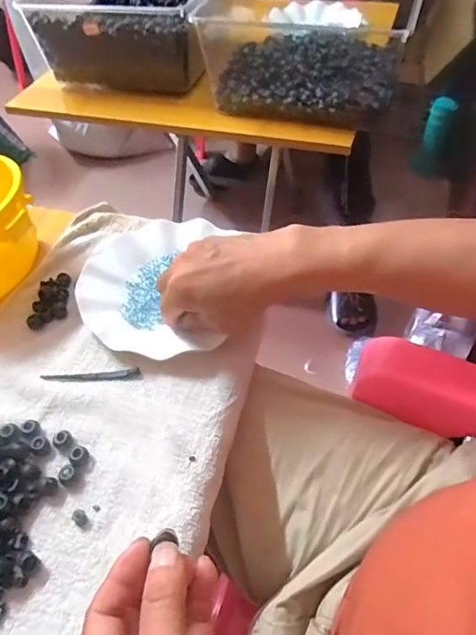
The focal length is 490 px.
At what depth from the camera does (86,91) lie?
0.840 m

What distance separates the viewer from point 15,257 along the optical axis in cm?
46.6

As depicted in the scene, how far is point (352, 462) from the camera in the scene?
42.7cm

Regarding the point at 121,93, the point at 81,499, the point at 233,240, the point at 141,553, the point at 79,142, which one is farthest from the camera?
the point at 79,142

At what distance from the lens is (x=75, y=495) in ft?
1.233

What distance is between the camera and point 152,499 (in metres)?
0.371

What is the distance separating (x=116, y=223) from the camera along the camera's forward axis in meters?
0.587

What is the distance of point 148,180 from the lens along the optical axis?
71.20 inches

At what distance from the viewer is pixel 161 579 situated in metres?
0.252

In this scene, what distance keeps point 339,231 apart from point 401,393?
0.171m

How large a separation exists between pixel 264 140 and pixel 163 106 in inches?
8.19

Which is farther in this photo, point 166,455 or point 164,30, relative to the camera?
point 164,30

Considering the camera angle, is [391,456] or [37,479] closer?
[37,479]

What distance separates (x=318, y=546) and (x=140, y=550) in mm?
189

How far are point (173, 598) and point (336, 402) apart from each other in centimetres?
26.5

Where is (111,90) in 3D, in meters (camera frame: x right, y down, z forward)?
(-0.222, -0.397, 0.836)

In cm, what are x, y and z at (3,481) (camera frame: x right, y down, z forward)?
(-17.9, 12.5, 37.0)

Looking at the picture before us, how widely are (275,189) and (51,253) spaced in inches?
20.34

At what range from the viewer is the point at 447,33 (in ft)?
4.898

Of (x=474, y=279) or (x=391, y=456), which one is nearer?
(x=474, y=279)

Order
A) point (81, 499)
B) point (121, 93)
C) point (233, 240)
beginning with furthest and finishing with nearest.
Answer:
1. point (121, 93)
2. point (233, 240)
3. point (81, 499)

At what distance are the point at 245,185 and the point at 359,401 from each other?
3.518 feet

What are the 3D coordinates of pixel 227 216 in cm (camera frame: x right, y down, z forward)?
(-3.1, -30.7, 146.8)
